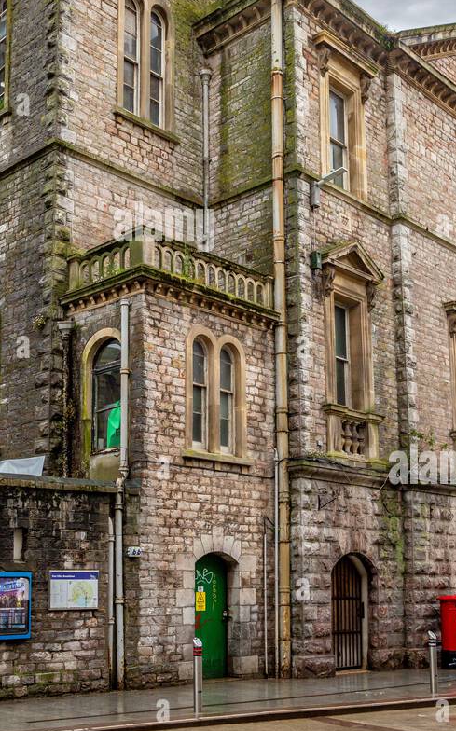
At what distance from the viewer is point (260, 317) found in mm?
20210

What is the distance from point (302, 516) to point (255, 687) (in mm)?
3479

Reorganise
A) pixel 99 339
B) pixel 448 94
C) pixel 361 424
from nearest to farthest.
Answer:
pixel 99 339, pixel 361 424, pixel 448 94

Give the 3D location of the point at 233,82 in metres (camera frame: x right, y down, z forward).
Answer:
(0.13, -6.10, 23.04)

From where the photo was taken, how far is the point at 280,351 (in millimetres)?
20524

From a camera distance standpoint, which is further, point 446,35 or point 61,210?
point 446,35

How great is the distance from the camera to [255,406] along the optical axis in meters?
20.1

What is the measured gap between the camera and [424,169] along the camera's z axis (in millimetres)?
25635

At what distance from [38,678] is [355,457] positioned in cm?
821

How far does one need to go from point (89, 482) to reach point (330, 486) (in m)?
5.58

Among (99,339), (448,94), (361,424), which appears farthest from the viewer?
(448,94)

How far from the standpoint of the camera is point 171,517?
17.8 m

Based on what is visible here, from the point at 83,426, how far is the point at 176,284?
9.68 feet

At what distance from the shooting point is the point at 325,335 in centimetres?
2146

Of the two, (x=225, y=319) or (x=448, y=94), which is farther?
(x=448, y=94)

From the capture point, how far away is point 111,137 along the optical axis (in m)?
21.1

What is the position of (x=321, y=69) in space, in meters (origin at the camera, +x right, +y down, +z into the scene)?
(1.96, -6.18, 22.39)

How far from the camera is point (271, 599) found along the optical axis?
19751 millimetres

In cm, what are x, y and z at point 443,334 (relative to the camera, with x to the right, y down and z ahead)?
(495, -74, 2534)

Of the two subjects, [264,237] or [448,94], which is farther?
[448,94]

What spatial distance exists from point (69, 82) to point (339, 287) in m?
6.74

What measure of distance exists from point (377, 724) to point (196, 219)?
11948 millimetres

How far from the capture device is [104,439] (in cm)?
1832
